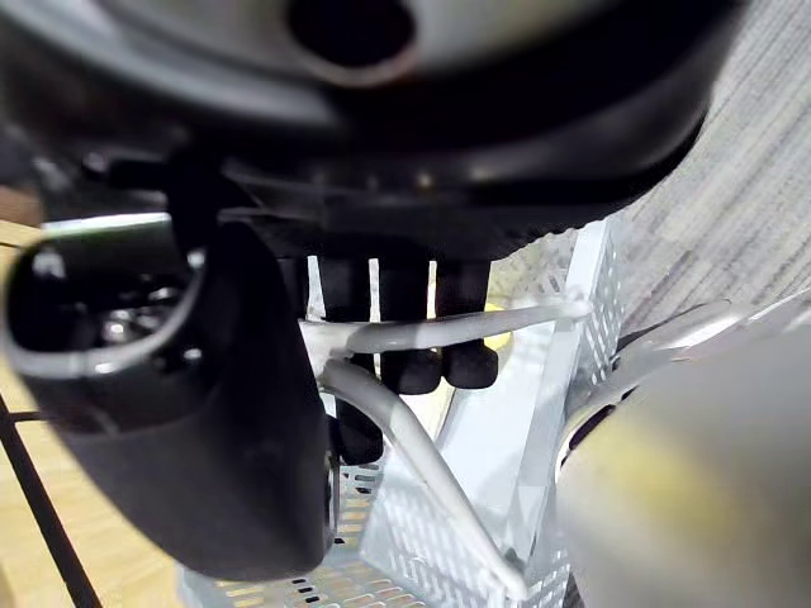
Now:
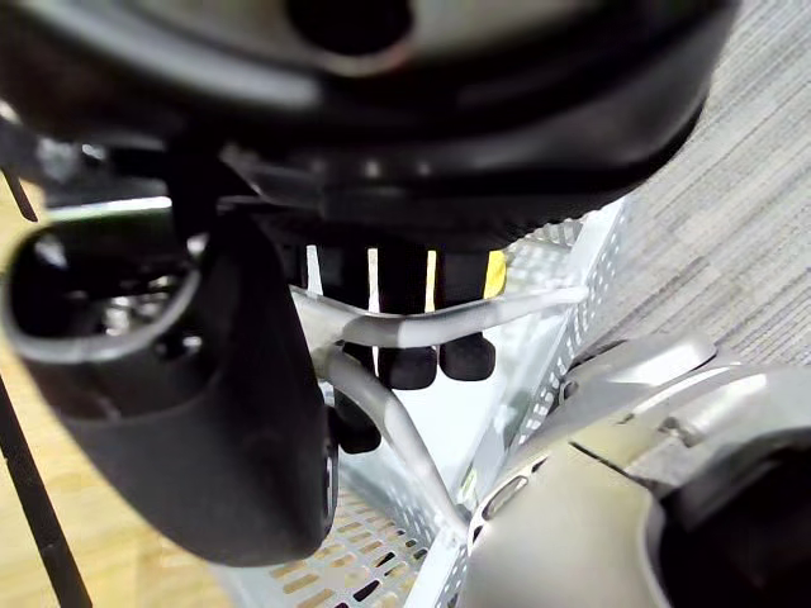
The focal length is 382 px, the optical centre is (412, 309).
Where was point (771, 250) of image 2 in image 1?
[759, 231]
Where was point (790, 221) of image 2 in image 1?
[773, 197]
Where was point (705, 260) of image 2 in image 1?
[693, 254]
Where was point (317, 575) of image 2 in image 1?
out of view
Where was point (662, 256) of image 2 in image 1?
[648, 257]
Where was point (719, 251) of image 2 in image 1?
[706, 242]
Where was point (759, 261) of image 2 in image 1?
[750, 244]
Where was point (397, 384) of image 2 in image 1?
on the gripper
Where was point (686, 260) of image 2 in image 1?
[672, 258]
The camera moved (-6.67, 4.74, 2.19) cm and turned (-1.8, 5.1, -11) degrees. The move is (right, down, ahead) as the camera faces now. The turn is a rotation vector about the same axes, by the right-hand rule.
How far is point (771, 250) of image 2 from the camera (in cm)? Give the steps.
Same point in image 1: (759, 231)
Lens distortion: small
Corrected for the turn = (759, 231) rotated by (1.8, -5.1, 11) degrees = (711, 285)
Shift in x = 711 - 771 = -60 px
Pixels from centre = 711 - 412 = 299 px
Depth = (focal length * move right - pixels from centre * move ahead) / shift = (382 * (-6.67) - 299 * 2.19) / (-60) = (-2547.94 - 654.81) / (-60) = -3202.75 / (-60) = 53.4 cm
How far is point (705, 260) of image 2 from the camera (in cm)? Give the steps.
Same point in image 1: (693, 254)
Lens distortion: small
Corrected for the turn = (693, 254) rotated by (1.8, -5.1, 11) degrees = (651, 294)
Shift in x = 651 - 705 = -54 px
Pixels from centre = 651 - 412 = 239 px
Depth = (focal length * move right - pixels from centre * move ahead) / shift = (382 * (-6.67) - 239 * 2.19) / (-54) = (-2547.94 - 523.41) / (-54) = -3071.35 / (-54) = 56.9 cm
